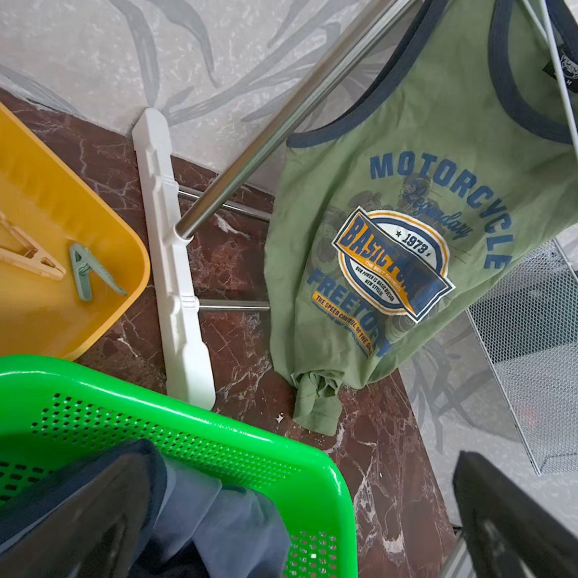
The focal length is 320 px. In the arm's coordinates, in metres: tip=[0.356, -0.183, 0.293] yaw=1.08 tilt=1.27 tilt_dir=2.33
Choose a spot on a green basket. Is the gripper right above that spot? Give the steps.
Green basket: at (4, 418)
Where the gripper would land: (45, 525)
Offset right in the image: about -0.058 m
Offset up in the image: about 0.053 m
Image right, in the arm's axes = (cos(yaw), sin(yaw)) = (cos(1.08), sin(1.08)) = (0.471, 0.882)
Image up, in the arm's axes = (-sin(yaw), cos(yaw)) = (-0.882, 0.471)
Move = offset right * image right + offset up * image up = -0.058 * (0.471, 0.882) + 0.053 * (-0.882, 0.471) = (-0.074, -0.026) m
New position = tip + move = (0.356, -0.183) + (-0.074, -0.026) = (0.282, -0.209) m
Distance to move = sqrt((-0.074)^2 + (-0.026)^2) = 0.078 m
Lined up (within 0.02 m)? 0.078 >= 0.02, so no
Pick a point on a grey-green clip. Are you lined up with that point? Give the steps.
Grey-green clip: at (85, 263)
Where the gripper would land: (45, 525)
Offset right in the image: about -0.055 m (as if seen from straight overhead; perspective puts the point's pixel right of the landing spot)
Offset up in the image: about 0.202 m
Image right, in the arm's axes = (cos(yaw), sin(yaw)) = (cos(1.08), sin(1.08)) = (0.471, 0.882)
Image up, in the arm's axes = (-sin(yaw), cos(yaw)) = (-0.882, 0.471)
Move = offset right * image right + offset up * image up = -0.055 * (0.471, 0.882) + 0.202 * (-0.882, 0.471) = (-0.204, 0.047) m
New position = tip + move = (0.356, -0.183) + (-0.204, 0.047) = (0.152, -0.136) m
Distance to move = sqrt((-0.204)^2 + 0.047^2) = 0.209 m
Lined up (within 0.02 m)? 0.209 >= 0.02, so no
